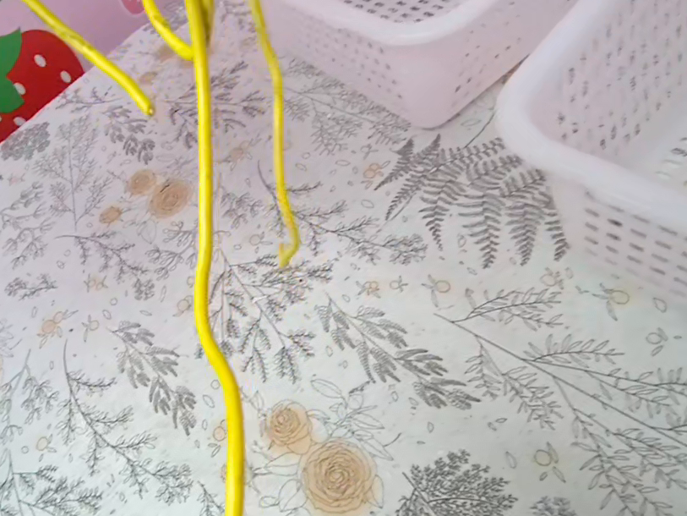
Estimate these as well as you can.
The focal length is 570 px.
Question: Range to point (257,315)?
Answer: 0.38 metres

Question: Which of the two, point (678,172) or point (166,210), is further from the camera?
Answer: Point (166,210)

Question: How far is point (117,383) from where the picture was taken?
Answer: 0.36 metres

